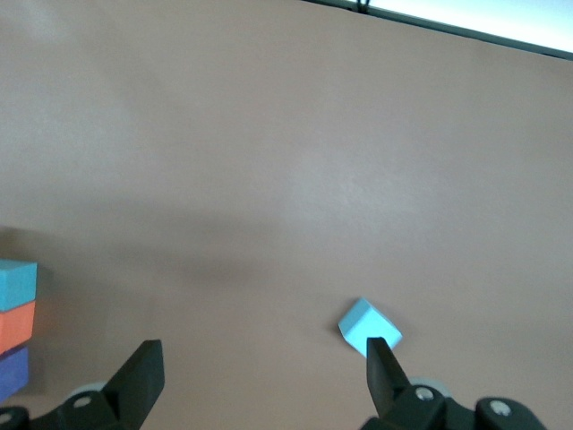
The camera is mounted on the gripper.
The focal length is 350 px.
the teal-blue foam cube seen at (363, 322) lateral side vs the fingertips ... Right
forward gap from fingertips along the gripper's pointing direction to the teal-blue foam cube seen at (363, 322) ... 0.308 meters
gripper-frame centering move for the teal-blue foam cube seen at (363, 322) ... Right by 0.118 meters, then down by 0.126 meters
